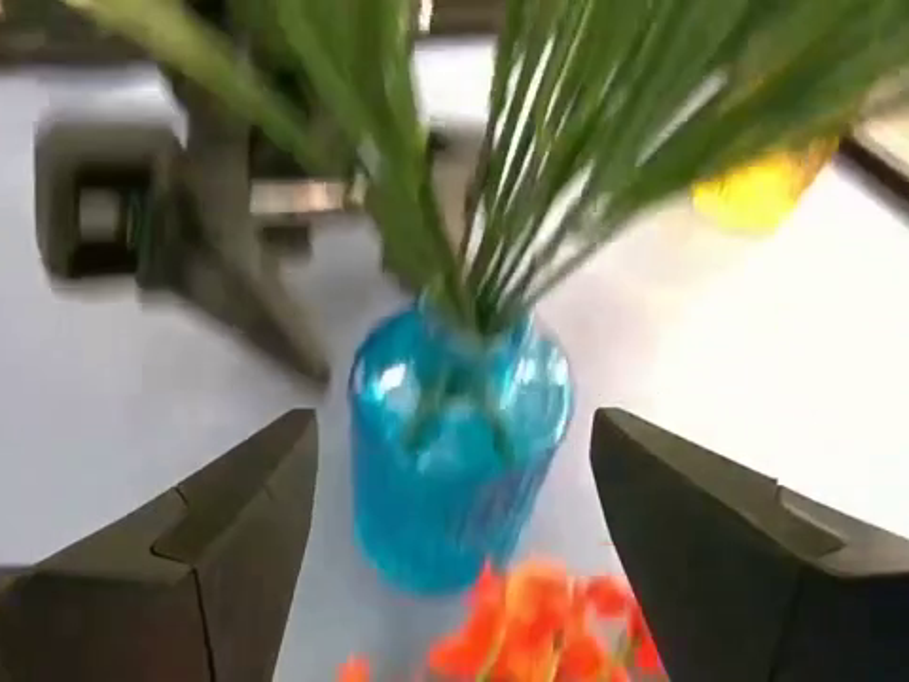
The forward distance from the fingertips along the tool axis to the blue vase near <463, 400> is 1.5 inches.
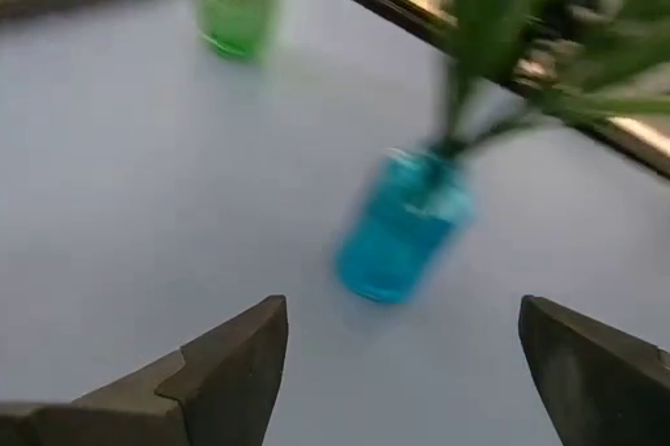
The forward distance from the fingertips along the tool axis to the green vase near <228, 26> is 13.3 inches.
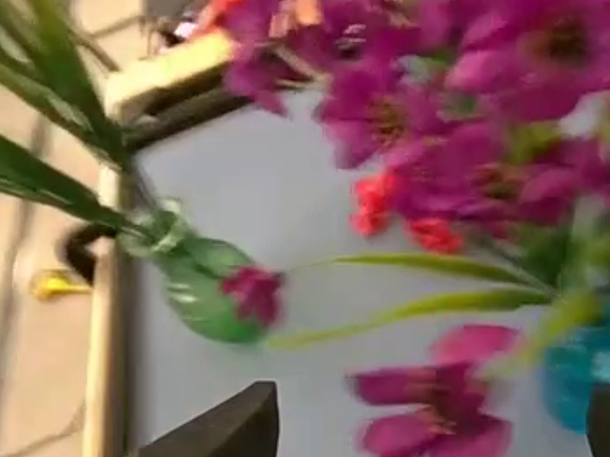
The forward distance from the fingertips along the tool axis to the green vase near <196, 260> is 11.8 inches.
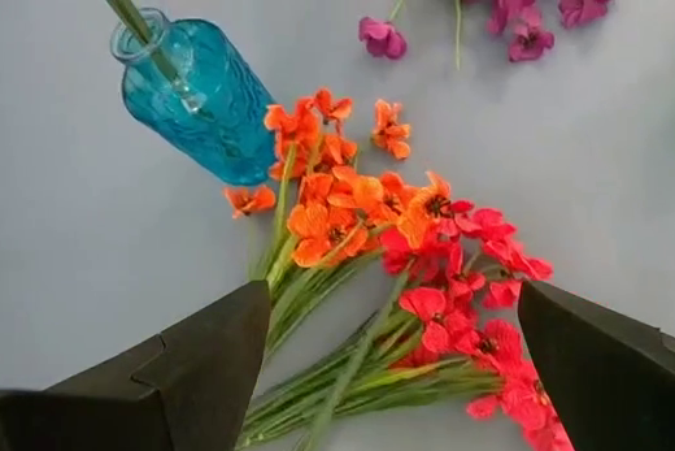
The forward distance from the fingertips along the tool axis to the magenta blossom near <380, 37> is 7.6 inches.
